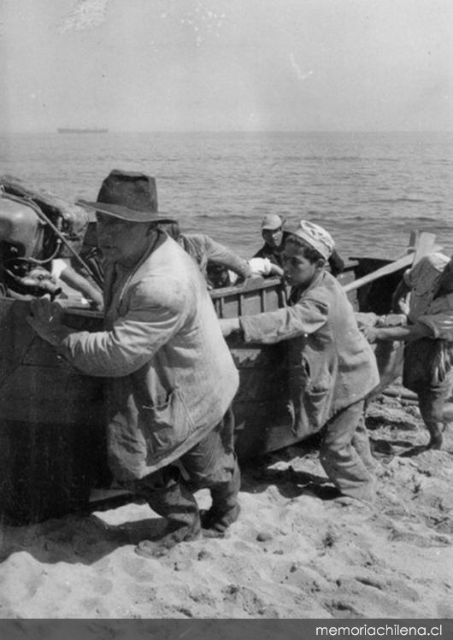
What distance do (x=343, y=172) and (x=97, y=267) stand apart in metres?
47.9

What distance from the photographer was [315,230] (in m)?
4.91

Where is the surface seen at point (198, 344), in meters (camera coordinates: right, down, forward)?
(-0.14, 0.12, 4.26)

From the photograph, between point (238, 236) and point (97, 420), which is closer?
point (97, 420)

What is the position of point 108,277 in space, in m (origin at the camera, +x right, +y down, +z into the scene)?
(-0.60, -0.22, 4.33)

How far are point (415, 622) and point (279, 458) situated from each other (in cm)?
215

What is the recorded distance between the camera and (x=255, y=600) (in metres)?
4.21

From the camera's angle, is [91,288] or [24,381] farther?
[91,288]

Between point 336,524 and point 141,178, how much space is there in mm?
2375

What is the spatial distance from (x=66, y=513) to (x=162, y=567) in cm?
82

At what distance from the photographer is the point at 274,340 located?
490 cm

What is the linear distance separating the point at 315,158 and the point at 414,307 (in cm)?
6097

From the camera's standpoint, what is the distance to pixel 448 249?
2303cm

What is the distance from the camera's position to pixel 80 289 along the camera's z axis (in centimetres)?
584

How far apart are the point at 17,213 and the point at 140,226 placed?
1.38m

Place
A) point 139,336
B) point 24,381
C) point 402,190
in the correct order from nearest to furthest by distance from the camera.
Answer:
1. point 139,336
2. point 24,381
3. point 402,190

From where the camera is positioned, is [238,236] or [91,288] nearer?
[91,288]

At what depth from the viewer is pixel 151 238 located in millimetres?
4180

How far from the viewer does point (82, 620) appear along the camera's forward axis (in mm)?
3971

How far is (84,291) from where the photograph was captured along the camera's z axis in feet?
19.1

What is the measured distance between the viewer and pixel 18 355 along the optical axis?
470 cm

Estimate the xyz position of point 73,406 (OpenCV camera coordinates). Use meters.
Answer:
(-0.85, 0.48, 4.78)

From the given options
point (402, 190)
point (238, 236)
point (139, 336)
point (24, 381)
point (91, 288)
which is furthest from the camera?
point (402, 190)
